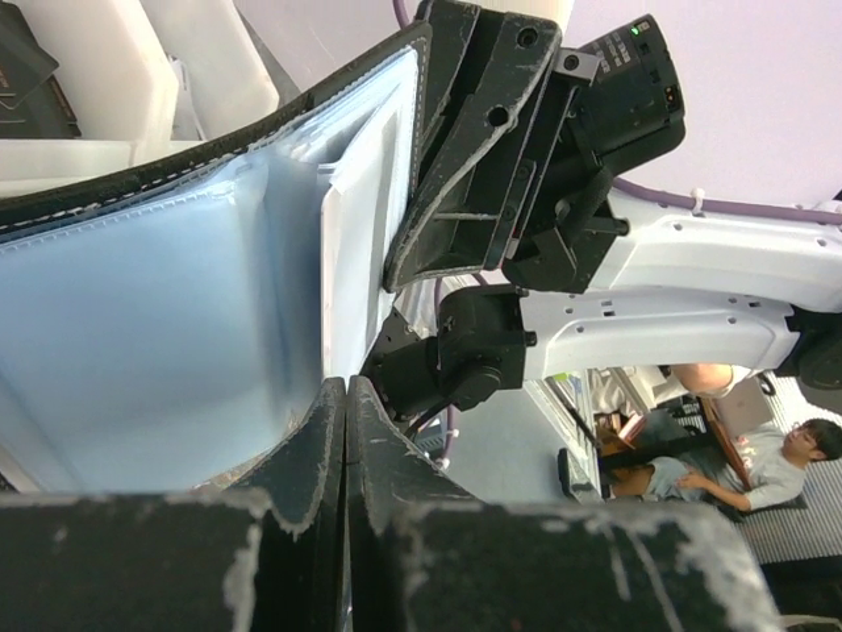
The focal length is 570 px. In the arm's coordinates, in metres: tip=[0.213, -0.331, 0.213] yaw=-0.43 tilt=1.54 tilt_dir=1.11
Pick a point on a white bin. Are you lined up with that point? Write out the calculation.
White bin: pixel (238, 102)
Going straight down, the gripper lands at: (21, 540)
Offset right in the image ≈ 0.032 m
Offset up in the image ≈ 0.330 m
Image right, in the arm's axes = (cos(yaw), sin(yaw)) = (cos(-0.43), sin(-0.43)) = (0.909, -0.417)
Image up, in the arm's axes = (-sin(yaw), cos(yaw)) = (0.417, 0.909)
Move = offset right · image right + offset up · image up = 0.032 · (0.909, -0.417) + 0.330 · (0.417, 0.909) = (0.167, 0.287) m
New position = tip + move = (0.213, -0.331) + (0.167, 0.287) = (0.380, -0.044) m
Distance to move = √(0.167² + 0.287²) = 0.332 m
Lined up (within 0.02 m)? 0.332 ≥ 0.02, so no
